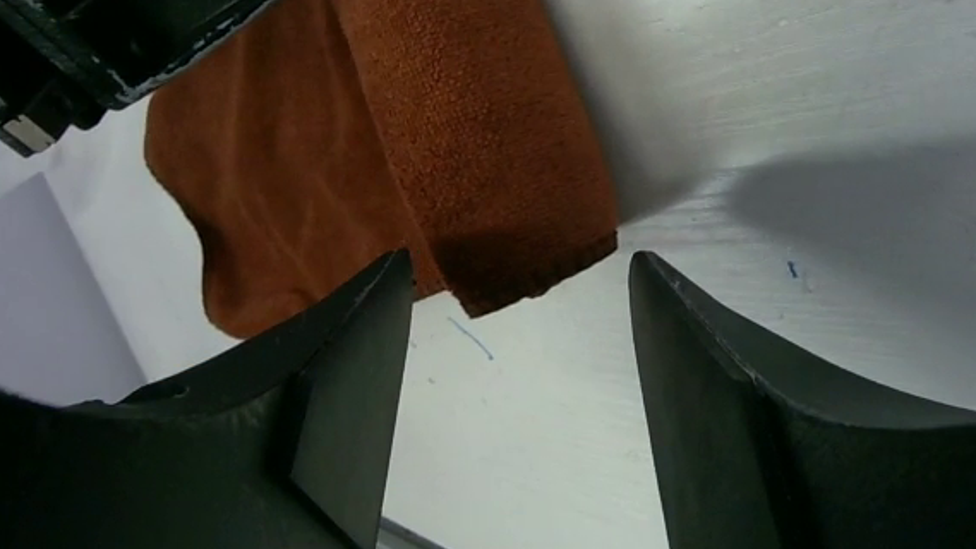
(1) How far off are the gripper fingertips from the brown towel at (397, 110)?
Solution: Approximately 0.047 m
